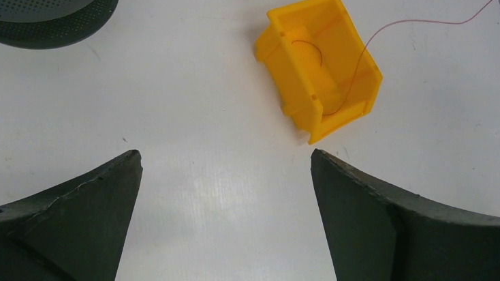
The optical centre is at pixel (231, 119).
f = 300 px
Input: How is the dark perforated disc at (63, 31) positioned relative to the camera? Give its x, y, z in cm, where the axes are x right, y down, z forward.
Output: (-20.9, -11.0, 36.6)
